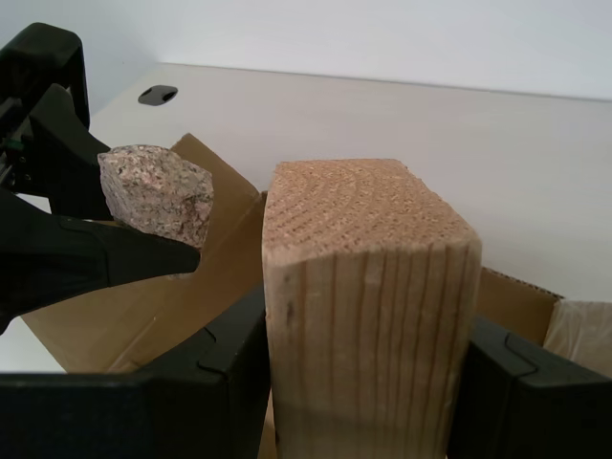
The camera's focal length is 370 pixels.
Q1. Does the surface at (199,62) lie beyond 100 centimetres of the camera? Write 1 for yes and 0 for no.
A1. 0

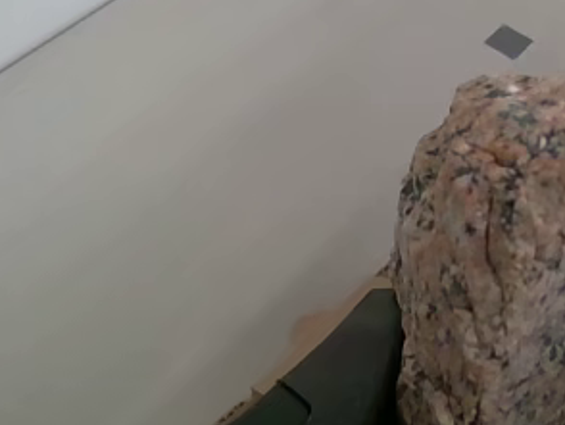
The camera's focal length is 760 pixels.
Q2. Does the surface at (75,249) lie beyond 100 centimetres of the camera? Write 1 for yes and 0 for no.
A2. 0

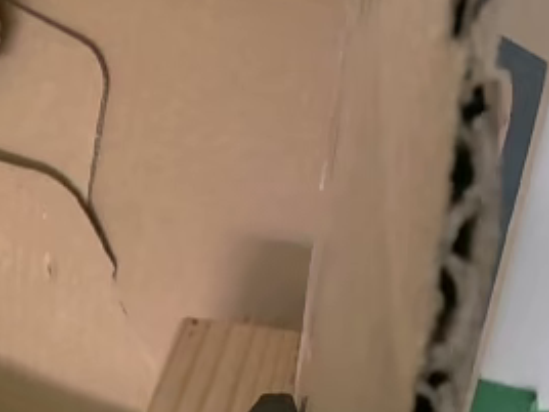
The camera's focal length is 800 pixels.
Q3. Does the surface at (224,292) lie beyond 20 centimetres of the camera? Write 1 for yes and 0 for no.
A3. 1

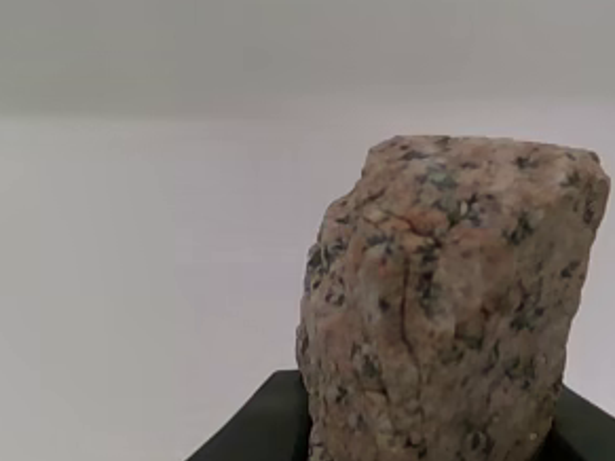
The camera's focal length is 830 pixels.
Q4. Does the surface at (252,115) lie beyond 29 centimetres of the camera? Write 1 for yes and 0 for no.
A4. 0

